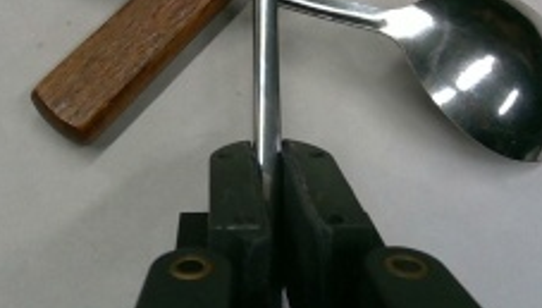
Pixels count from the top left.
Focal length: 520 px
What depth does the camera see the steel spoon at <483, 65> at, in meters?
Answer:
0.117
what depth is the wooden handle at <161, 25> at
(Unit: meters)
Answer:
0.110
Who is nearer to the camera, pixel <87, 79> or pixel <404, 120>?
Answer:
pixel <87, 79>
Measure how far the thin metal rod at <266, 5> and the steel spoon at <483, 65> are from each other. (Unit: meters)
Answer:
0.049
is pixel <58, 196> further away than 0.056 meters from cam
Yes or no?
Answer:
yes
